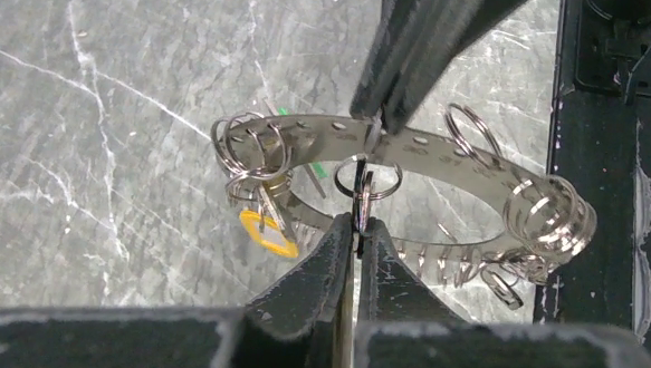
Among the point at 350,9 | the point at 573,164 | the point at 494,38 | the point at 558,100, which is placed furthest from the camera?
the point at 350,9

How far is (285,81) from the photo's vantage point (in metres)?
0.433

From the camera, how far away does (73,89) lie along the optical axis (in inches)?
18.44

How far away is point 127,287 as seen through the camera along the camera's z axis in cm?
37.7

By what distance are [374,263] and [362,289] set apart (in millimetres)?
11

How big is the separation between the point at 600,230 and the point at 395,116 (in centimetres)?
29.8

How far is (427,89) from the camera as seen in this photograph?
98mm

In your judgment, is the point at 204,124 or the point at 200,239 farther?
the point at 204,124

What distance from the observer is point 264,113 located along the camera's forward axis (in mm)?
423

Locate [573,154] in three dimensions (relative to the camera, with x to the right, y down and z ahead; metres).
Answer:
(0.194, -0.023, 0.357)

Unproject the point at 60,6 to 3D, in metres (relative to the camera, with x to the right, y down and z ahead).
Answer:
(-0.268, -0.182, 0.518)

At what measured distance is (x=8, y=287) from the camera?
394 millimetres

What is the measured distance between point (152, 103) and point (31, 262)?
0.158 m

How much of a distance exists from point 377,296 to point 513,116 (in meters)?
0.338

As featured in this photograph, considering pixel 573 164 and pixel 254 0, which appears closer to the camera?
pixel 573 164

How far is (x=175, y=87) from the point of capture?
450 millimetres

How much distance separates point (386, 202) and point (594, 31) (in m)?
0.238

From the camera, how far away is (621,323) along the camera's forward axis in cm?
30.2

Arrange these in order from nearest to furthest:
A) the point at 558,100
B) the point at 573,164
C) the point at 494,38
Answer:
the point at 573,164 → the point at 558,100 → the point at 494,38

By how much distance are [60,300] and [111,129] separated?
14.7 cm

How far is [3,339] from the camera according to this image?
0.118 ft

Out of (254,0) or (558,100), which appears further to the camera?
(254,0)

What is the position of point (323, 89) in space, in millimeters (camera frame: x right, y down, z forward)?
(-1, -82, 422)
